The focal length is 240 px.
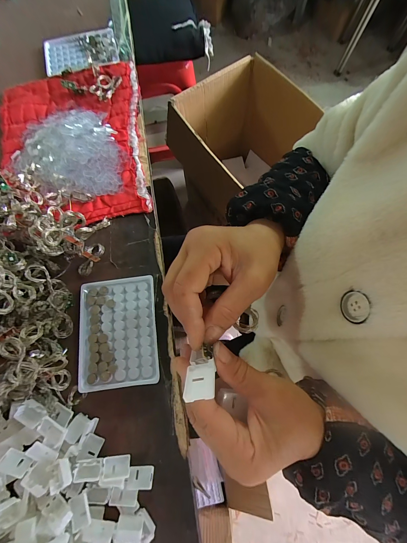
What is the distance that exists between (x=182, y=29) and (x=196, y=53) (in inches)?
3.40

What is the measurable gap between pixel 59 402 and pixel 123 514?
0.13 meters

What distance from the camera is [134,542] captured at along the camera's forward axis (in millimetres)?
230

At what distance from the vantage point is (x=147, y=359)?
0.29 meters

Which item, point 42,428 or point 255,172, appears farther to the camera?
point 255,172

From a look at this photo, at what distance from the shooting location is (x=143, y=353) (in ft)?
0.96

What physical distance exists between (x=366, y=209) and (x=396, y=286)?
5.5 cm

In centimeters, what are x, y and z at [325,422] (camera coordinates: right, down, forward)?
(9.4, 11.6, 18.6)

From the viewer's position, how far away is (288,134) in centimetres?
103.6

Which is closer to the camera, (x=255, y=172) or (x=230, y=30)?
(x=255, y=172)

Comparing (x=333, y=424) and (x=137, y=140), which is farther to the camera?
(x=137, y=140)

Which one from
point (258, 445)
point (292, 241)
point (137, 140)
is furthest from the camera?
point (137, 140)

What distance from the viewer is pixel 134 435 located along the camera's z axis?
27.8cm

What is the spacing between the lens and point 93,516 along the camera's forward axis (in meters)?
0.25

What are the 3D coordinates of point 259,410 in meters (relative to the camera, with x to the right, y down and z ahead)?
(0.041, 0.101, 0.175)

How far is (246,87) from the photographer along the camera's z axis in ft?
2.65

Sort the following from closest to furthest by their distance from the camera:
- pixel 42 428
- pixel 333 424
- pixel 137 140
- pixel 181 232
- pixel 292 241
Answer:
1. pixel 333 424
2. pixel 292 241
3. pixel 42 428
4. pixel 137 140
5. pixel 181 232

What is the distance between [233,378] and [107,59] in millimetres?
577

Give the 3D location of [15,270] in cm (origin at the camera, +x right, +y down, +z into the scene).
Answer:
(-22.1, -0.1, 28.3)

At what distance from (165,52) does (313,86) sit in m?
1.06

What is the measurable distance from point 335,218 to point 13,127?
0.50 metres

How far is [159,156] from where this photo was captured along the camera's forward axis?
1.15 m

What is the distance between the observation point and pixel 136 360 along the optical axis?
292mm
